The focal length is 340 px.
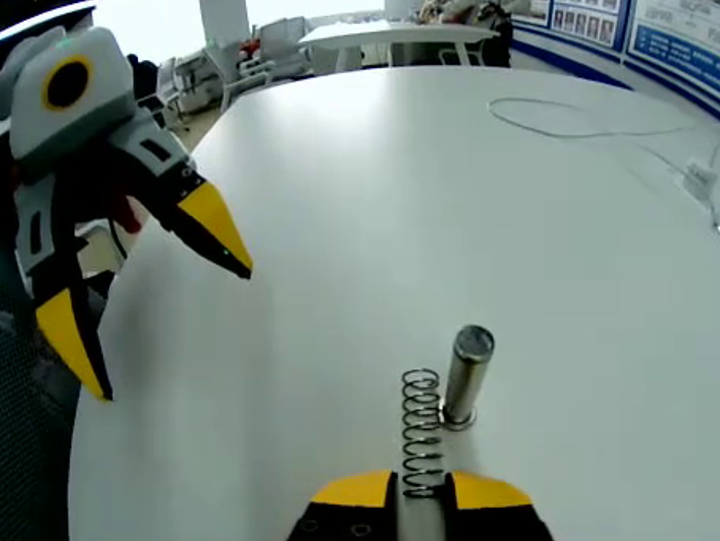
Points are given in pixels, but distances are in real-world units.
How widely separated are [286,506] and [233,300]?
0.12m

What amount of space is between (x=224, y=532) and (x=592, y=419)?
0.562 feet

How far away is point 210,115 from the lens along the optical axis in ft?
11.18

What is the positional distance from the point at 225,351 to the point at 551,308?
177 millimetres

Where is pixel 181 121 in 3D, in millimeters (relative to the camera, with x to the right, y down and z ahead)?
(-2228, -1837, 3366)

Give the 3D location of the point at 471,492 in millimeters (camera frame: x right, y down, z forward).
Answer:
(31, 65, 78)

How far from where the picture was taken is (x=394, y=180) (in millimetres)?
260

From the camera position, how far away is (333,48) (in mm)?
1594

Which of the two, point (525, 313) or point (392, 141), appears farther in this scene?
point (392, 141)

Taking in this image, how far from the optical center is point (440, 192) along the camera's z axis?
241mm

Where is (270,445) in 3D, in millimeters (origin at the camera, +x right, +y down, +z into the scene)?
(-42, 74, 129)

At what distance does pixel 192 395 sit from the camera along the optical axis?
0.495 feet

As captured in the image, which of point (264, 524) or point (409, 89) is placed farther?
point (409, 89)

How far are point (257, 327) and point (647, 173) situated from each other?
39.9 centimetres

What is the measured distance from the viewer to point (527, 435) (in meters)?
0.11

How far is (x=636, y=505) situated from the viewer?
0.08m

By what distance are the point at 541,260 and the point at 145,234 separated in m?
0.33

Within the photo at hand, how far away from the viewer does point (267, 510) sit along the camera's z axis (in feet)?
0.36

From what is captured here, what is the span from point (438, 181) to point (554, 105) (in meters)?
0.33

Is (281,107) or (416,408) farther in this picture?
(281,107)

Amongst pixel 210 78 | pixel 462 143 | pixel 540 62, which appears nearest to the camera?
pixel 462 143

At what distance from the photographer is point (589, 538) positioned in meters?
0.07

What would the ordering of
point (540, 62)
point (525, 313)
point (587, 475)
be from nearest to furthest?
1. point (587, 475)
2. point (525, 313)
3. point (540, 62)
